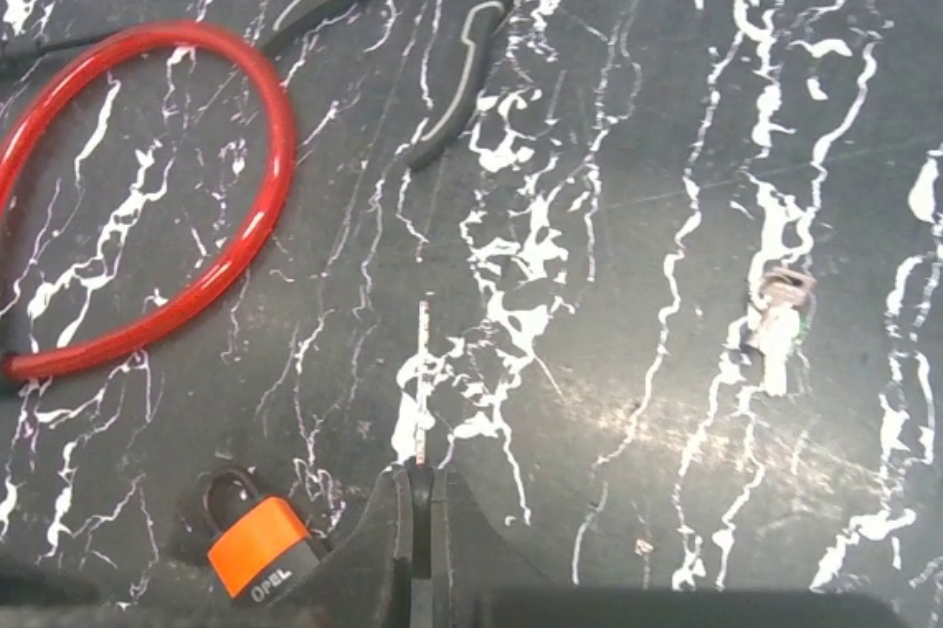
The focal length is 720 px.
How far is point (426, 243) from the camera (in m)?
0.34
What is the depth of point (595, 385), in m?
0.31
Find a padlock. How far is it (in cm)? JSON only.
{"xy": [263, 554], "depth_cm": 30.9}
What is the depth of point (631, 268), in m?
0.32
